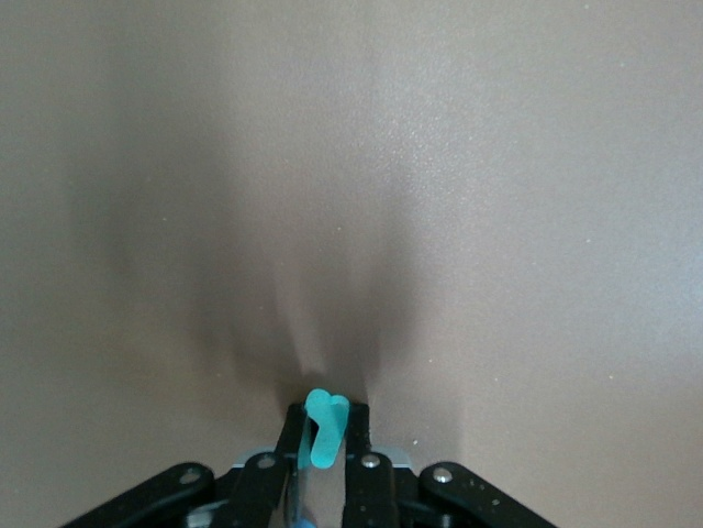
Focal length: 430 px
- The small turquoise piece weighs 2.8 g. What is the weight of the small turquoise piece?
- 2.8 g
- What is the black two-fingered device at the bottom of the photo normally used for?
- Grasping and moving objects
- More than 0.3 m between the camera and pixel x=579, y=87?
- no
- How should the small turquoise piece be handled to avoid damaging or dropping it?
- Hold it gently but securely
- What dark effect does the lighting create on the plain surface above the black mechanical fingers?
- Soft, blurry shadows
